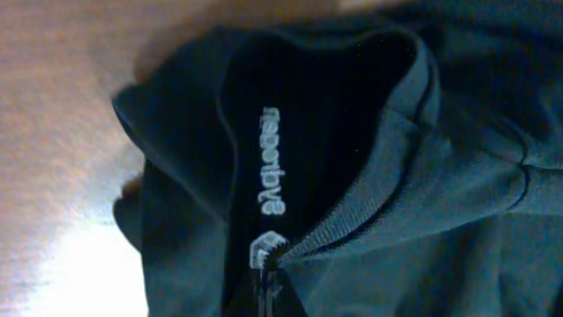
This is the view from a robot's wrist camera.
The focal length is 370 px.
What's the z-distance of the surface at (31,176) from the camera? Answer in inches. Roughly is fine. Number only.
8
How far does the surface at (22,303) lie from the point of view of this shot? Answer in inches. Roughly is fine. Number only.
10
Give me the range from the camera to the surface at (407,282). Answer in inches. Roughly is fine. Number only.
10
